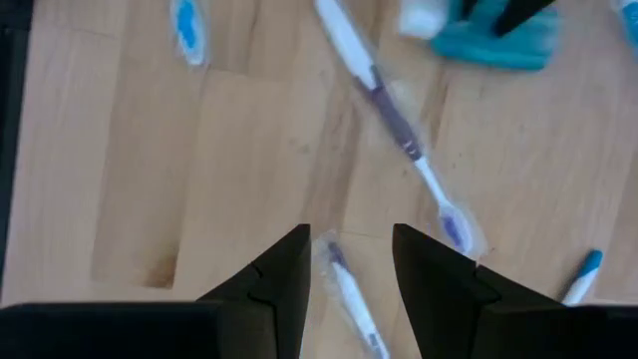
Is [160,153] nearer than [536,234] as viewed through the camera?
Yes

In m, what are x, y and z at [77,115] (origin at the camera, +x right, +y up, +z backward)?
(-0.133, 0.036, -0.173)

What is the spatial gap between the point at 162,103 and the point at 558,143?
24.5 centimetres

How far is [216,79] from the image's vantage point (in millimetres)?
179

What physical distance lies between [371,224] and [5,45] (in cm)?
21.9

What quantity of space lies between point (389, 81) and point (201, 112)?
11.0 centimetres

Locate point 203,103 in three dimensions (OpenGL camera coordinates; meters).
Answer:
(-0.066, 0.044, -0.180)

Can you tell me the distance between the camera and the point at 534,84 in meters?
0.20

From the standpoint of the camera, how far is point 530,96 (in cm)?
20.2

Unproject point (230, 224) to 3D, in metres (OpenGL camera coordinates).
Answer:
(-0.053, -0.026, -0.190)

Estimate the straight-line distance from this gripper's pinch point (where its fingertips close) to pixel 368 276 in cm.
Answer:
10.5

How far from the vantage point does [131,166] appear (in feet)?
0.59

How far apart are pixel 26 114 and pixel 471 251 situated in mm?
271

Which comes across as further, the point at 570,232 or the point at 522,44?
the point at 570,232

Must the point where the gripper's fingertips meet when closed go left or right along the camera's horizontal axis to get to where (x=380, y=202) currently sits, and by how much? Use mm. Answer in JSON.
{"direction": "right", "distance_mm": 26}

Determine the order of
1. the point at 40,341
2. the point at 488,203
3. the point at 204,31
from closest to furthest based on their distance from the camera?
the point at 40,341 → the point at 204,31 → the point at 488,203

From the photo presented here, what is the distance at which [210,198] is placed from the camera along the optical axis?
18.7 cm

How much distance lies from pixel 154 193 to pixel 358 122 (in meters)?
0.12

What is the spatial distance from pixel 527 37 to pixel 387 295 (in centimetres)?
18.1

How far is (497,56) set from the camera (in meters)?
0.19

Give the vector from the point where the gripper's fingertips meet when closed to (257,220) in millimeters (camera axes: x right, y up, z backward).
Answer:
(-48, -5, -82)

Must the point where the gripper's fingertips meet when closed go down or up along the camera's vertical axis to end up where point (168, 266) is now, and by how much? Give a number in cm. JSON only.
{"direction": "down", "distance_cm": 3.2}

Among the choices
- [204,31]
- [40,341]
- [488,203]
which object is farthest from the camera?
[488,203]

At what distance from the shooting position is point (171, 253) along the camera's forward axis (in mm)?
188

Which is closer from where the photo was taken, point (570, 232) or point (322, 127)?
point (322, 127)

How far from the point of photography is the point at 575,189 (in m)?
0.21

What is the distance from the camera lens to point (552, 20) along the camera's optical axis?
196mm
